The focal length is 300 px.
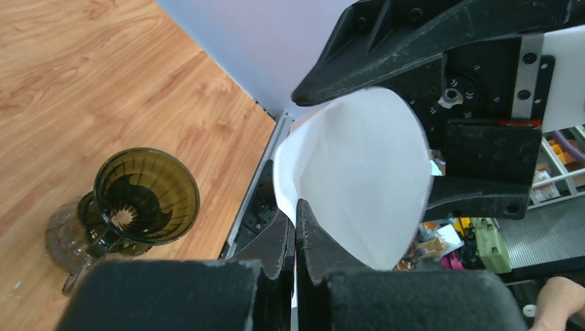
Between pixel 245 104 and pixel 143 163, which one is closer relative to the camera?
pixel 143 163

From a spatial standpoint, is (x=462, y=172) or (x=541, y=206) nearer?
(x=462, y=172)

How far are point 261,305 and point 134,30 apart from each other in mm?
705

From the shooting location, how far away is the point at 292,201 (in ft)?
0.446

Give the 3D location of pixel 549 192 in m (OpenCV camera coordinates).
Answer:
(3.221, 0.304, 3.774)

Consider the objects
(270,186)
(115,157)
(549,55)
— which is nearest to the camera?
(549,55)

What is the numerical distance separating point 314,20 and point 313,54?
81 millimetres

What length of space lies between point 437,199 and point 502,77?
0.258ft

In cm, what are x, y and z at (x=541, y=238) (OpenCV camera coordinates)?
(303.6, 88.2, 367.9)

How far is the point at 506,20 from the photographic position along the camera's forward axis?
0.127 metres

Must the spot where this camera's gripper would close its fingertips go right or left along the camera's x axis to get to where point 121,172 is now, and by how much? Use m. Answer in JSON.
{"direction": "left", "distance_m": 0.185}

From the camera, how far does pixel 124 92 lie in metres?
0.520

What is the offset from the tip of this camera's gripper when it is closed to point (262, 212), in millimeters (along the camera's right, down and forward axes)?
(-75, 78, 493)

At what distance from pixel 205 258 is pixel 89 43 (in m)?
0.421

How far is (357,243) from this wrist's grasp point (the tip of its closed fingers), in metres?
0.038

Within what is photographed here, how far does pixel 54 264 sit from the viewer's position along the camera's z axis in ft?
1.173

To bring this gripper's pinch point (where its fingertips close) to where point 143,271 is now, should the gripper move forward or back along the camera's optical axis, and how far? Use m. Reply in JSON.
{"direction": "back", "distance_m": 0.116}

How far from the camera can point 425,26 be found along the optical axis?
13.2cm

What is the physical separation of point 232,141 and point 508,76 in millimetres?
573

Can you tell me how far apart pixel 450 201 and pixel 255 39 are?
2.303 ft

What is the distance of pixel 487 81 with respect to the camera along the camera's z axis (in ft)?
0.567

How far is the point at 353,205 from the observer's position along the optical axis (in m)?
0.154

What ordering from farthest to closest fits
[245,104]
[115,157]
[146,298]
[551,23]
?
[245,104] > [115,157] > [551,23] > [146,298]

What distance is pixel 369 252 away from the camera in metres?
0.151

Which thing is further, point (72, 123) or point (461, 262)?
point (461, 262)

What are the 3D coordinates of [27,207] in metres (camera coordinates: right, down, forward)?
(-0.329, 0.047, 0.360)

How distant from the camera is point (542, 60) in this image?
152 mm
